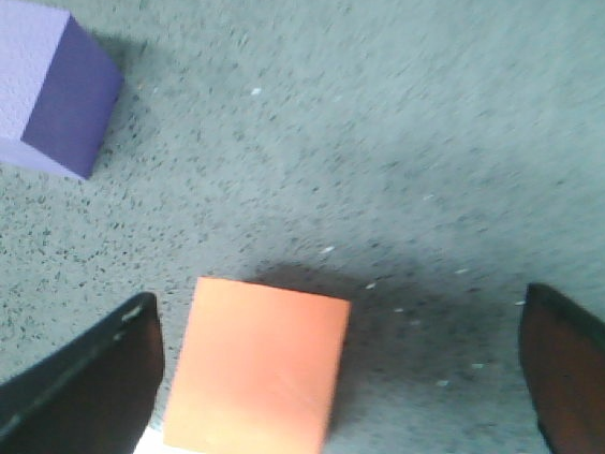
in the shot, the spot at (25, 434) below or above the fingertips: Below.
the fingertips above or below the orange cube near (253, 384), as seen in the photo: Above.
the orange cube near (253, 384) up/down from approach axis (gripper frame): 2.5 in down.
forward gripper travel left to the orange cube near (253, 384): 2.2 in.
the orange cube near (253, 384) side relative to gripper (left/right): Left.
